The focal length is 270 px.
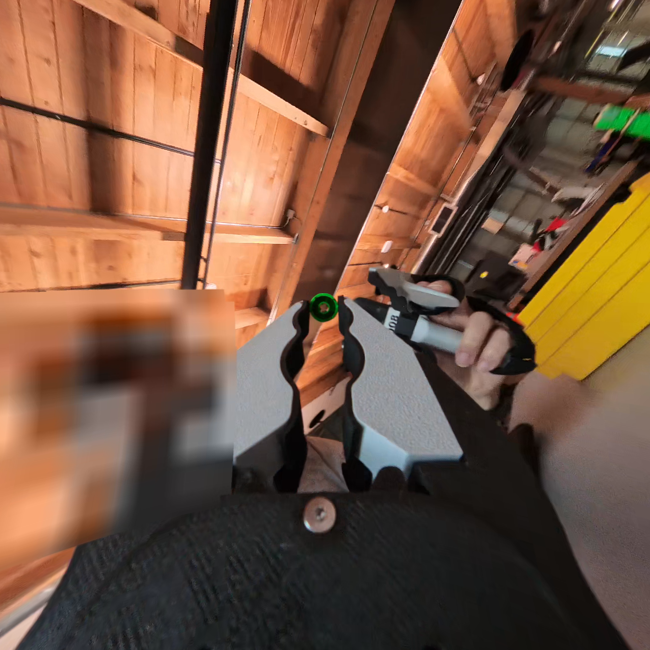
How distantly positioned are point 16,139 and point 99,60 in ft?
2.30

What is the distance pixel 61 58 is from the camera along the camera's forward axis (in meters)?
1.59

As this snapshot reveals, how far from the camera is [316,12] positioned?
2.43 m

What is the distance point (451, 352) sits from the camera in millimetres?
272

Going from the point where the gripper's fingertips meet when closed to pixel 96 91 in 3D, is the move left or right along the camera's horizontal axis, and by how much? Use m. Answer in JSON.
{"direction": "left", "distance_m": 1.477}

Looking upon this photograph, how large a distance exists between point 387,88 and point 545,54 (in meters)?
4.67

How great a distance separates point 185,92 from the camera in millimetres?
2089

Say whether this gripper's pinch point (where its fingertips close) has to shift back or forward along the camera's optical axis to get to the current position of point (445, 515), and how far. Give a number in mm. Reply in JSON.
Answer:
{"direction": "back", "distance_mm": 103}

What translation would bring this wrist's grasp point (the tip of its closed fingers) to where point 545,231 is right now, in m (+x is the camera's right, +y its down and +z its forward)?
(1.287, -0.534, 1.436)

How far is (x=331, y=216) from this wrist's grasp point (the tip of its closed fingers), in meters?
3.54

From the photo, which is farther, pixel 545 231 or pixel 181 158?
pixel 181 158

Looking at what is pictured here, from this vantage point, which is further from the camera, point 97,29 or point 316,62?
point 316,62

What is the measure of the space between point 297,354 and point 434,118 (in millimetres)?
6262

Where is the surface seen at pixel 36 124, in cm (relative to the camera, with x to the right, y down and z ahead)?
(-175.6, -122.4, 166.1)

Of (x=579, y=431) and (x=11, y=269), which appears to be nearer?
(x=579, y=431)

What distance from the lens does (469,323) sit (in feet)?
0.83

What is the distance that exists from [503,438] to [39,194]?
2.81 metres

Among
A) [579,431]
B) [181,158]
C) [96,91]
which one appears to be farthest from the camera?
[181,158]

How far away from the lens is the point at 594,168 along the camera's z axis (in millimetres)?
4526

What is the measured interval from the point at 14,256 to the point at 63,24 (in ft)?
4.77

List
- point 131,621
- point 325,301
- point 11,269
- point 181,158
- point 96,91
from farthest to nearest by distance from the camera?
1. point 181,158
2. point 11,269
3. point 96,91
4. point 325,301
5. point 131,621

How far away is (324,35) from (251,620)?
3796mm

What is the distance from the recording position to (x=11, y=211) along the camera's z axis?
1737 millimetres

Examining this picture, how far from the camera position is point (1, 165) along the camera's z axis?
165.8 cm

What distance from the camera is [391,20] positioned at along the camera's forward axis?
8.034 feet

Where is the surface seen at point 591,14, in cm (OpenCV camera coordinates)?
(452.5, -526.0, 462.3)

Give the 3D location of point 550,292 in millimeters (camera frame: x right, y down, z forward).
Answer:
(453, -65, 546)
